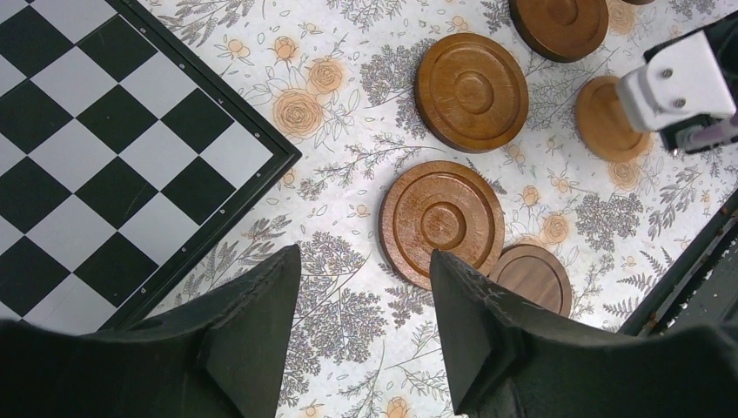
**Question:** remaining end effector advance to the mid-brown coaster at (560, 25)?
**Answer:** approximately 29.7 centimeters

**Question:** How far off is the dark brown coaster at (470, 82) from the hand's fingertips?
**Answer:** approximately 25.1 centimeters

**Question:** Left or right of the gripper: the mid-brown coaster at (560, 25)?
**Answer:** right

